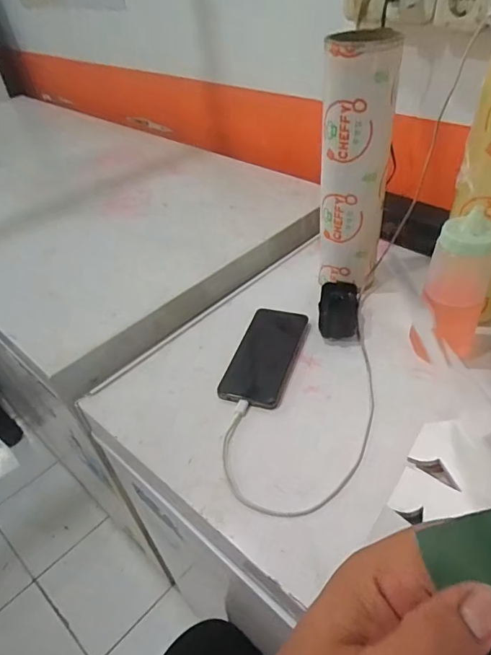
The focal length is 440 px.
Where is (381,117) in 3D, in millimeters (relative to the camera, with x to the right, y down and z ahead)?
(159, -243, 528)

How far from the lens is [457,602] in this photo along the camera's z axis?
0.150 meters

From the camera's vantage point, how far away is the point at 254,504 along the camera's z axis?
1.422ft

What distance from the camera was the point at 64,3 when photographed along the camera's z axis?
1399 millimetres

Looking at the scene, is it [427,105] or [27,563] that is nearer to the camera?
[427,105]

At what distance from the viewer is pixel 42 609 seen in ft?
3.721

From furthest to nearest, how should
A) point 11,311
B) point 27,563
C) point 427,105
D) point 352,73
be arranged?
point 27,563, point 11,311, point 427,105, point 352,73

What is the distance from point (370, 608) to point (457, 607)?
3.2cm

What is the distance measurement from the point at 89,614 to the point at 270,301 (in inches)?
39.28

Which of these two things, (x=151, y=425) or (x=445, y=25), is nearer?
(x=151, y=425)

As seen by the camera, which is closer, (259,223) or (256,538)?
(256,538)

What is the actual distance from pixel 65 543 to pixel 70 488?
180 millimetres

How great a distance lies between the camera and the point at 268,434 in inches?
19.47

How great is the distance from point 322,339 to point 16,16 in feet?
5.735

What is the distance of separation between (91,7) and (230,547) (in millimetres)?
1448

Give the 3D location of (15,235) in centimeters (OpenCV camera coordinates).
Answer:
(-50.5, -19.9, 100.9)

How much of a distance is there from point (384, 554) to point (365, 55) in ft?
1.563

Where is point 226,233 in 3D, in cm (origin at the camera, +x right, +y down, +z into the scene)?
(-3.4, -17.1, 83.2)

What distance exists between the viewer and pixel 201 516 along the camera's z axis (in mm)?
431

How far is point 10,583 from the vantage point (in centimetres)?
118.1

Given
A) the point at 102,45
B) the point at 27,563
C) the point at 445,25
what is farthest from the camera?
the point at 102,45

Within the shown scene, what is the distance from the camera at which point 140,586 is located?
3.725 ft

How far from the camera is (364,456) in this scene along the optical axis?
45.6cm
